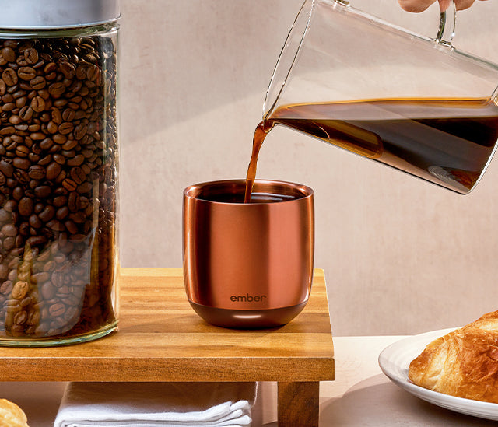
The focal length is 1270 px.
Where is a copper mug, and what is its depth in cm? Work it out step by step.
Location: (248, 251)
Opposite edges: (243, 180), (247, 327)
Apparent size = sqrt((247 - 243)^2 + (327 - 180)^2) = 147 px
Real size: about 8.1 cm
Distance = focal length * real size / apparent size = 1270 * 8.1 / 147 = 70.0 cm
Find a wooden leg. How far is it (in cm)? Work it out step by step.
Location: (298, 404)
Opposite edges: (293, 426), (303, 383)
Apparent size = sqrt((303 - 293)^2 + (426 - 383)^2) = 44 px
Real size: about 2.4 cm
Distance = focal length * real size / apparent size = 1270 * 2.4 / 44 = 69.3 cm
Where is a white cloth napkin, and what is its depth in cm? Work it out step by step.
Location: (156, 404)
Opposite edges: (60, 406), (253, 403)
Apparent size = sqrt((253 - 60)^2 + (406 - 403)^2) = 193 px
Real size: about 10.3 cm
Distance = focal length * real size / apparent size = 1270 * 10.3 / 193 = 67.8 cm
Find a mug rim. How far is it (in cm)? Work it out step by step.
Location: (240, 188)
Opposite edges: (184, 190), (313, 191)
Apparent size = sqrt((313 - 184)^2 + (191 - 190)^2) = 129 px
Real size: about 7.5 cm
Distance = focal length * real size / apparent size = 1270 * 7.5 / 129 = 73.8 cm
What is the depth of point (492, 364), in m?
0.679
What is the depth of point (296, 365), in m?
0.666
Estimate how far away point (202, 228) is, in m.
0.700
